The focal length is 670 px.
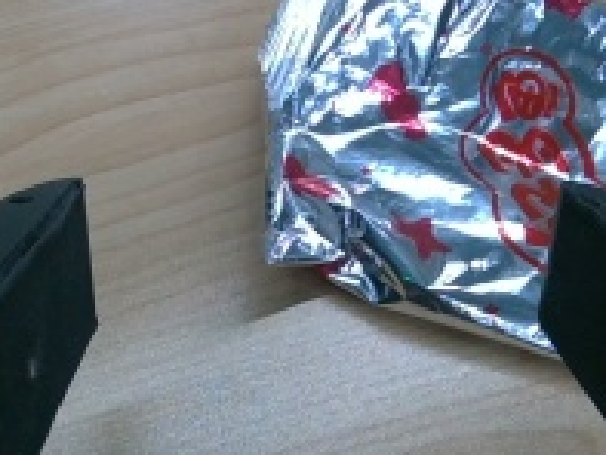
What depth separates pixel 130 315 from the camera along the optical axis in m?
0.138

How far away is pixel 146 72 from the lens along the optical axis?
7.03 inches

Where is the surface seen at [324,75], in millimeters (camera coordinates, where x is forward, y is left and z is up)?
(160, -5, 36)

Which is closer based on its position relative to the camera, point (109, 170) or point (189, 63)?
point (109, 170)

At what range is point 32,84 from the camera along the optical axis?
17.2 centimetres

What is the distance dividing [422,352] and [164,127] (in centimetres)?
8.4

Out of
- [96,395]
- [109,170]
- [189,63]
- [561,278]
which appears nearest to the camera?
[561,278]

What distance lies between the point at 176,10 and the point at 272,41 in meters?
0.048

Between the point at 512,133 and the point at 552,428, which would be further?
the point at 512,133

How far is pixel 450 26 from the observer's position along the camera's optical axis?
0.172m

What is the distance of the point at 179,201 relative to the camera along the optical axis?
15.6 centimetres

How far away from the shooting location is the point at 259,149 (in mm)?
168

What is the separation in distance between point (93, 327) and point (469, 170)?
9.4 centimetres

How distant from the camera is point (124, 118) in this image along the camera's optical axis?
16.8cm

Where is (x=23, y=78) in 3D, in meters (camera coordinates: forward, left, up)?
(0.172, 0.074, 0.039)

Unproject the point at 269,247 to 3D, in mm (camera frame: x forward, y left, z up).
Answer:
(137, 7, -4)

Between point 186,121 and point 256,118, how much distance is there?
1.8 centimetres

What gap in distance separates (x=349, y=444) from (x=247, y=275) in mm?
42

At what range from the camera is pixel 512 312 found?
0.140 m

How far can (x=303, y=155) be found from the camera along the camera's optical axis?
0.493ft

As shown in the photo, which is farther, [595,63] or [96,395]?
[595,63]

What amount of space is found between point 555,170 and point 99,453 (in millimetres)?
122

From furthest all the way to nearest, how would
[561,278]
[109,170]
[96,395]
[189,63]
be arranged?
[189,63] > [109,170] > [96,395] > [561,278]
